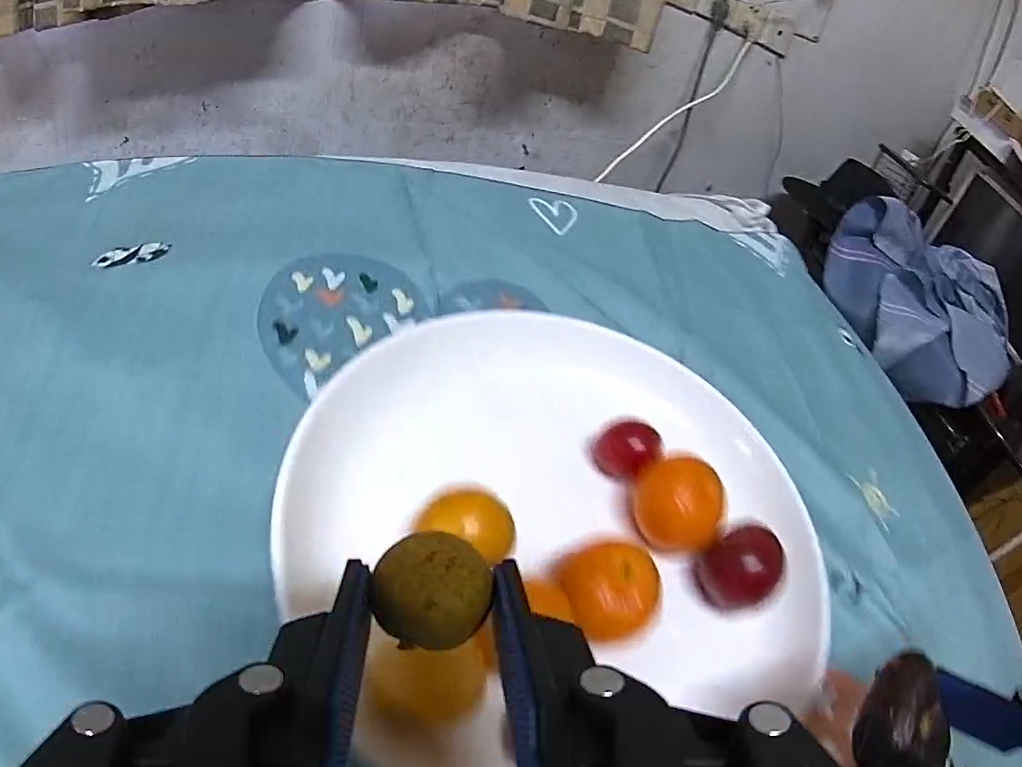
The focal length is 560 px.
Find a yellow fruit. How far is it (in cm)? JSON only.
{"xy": [466, 513], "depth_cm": 20.1}
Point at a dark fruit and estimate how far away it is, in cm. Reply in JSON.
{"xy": [740, 570], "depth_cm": 20.9}
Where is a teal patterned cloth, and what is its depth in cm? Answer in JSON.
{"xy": [5, 508], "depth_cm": 19.5}
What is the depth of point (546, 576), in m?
0.212
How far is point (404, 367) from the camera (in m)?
0.261
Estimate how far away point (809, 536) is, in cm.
23.2
